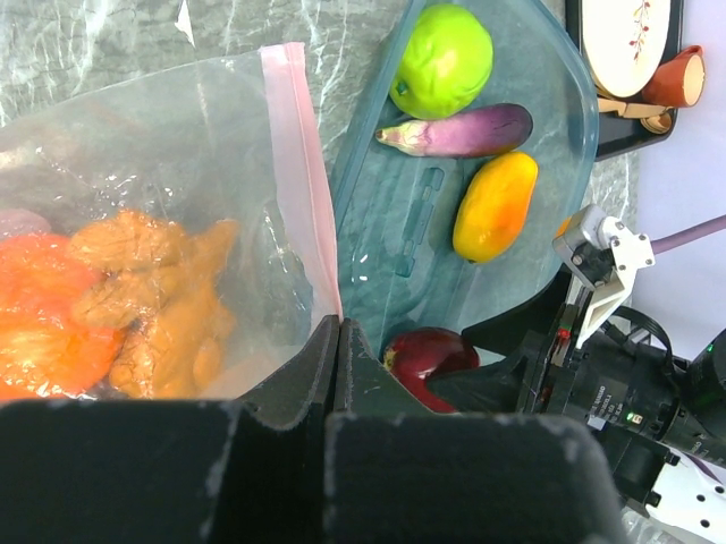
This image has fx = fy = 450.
<question>Estimate how far from the lens the purple slice located at x=459, y=129 is. Report lengths in millimetres.</question>
<answer>370 millimeters</answer>
<question>Roughly how much farther back than the yellow-orange fruit located at x=496, y=206 is the point at x=680, y=186 in millimetres?</question>
<answer>233 millimeters</answer>
<question>please estimate depth for the point at x=300, y=526
Report lengths in millimetres.</question>
<answer>65 millimeters</answer>
<question>farther from camera: the point at x=385, y=65 or the point at x=229, y=283?</question>
<answer>The point at x=229, y=283</answer>
<question>Which lies at a shorter distance from the camera: the point at x=652, y=234 or the point at x=581, y=394?</question>
<answer>The point at x=581, y=394</answer>
<question>How far is the point at x=459, y=159 from where the picture was taken in millimetres?</question>
<answer>431 millimeters</answer>
